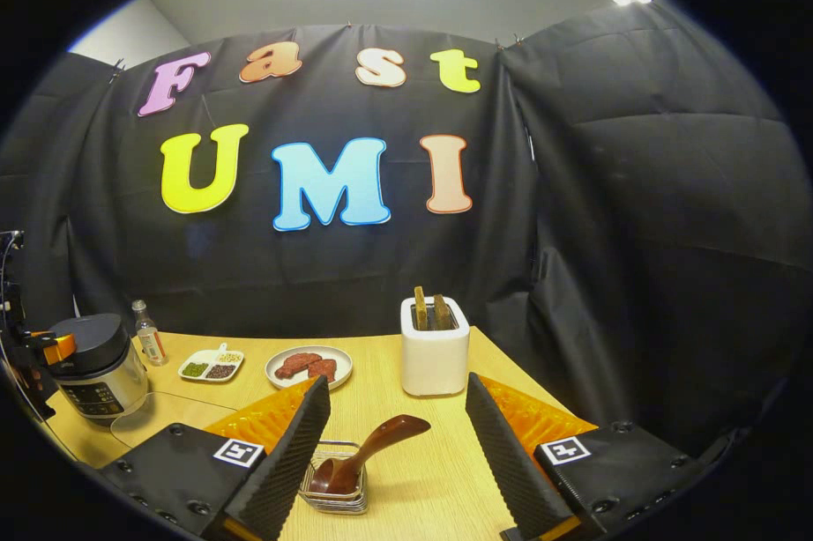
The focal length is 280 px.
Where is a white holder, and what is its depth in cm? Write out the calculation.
Pixel: (436, 350)
Edges: (402, 346), (468, 345)
Size in the image = sqrt((468 - 402)^2 + (346 - 345)^2) = 66 px
True size: about 11.4 cm
Distance from the camera = focal length * true size / size in the image = 280 * 11.4 / 66 = 48.4 cm
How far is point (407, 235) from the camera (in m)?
0.925
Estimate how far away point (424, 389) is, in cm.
48.1
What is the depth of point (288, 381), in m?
0.540
